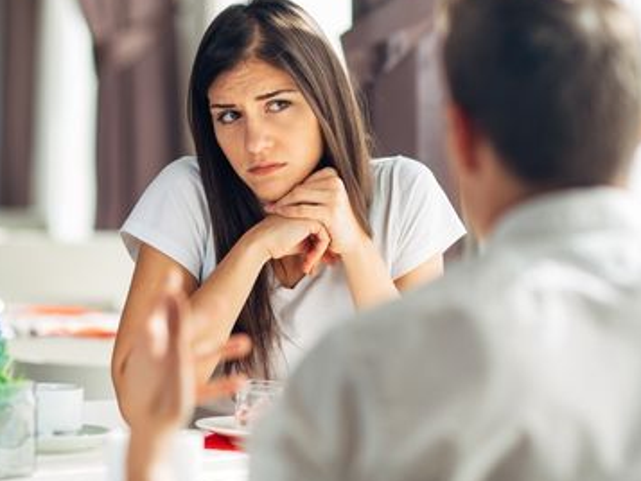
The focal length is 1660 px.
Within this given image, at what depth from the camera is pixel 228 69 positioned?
2676 millimetres

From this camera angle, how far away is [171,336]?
139cm

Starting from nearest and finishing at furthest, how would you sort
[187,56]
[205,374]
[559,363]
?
1. [559,363]
2. [205,374]
3. [187,56]

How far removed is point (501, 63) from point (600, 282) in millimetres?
183

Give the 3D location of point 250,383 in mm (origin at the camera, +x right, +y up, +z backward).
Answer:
(-94, -192, -2235)

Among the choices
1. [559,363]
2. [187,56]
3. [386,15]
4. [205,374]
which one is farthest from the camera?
[187,56]

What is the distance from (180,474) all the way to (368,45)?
94.8 inches

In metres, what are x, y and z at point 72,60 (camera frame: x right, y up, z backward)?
(-1.29, 0.94, -8.61)

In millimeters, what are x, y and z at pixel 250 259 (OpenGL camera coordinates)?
(-110, -30, -2594)

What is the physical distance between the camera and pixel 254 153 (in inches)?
104

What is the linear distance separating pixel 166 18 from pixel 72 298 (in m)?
2.59

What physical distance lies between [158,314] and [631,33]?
0.45m

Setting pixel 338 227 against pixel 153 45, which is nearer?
pixel 338 227

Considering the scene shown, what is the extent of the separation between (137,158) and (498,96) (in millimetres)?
5538

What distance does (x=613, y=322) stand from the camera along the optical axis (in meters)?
1.22

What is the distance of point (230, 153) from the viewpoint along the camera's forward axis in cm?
268

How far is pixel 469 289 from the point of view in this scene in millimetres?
1223

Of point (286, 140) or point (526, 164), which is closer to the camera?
point (526, 164)

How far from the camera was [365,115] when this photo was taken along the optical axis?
2.91 m

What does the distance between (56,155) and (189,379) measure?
7.47 metres

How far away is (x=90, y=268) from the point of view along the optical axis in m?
5.18

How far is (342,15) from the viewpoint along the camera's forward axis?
4938 mm
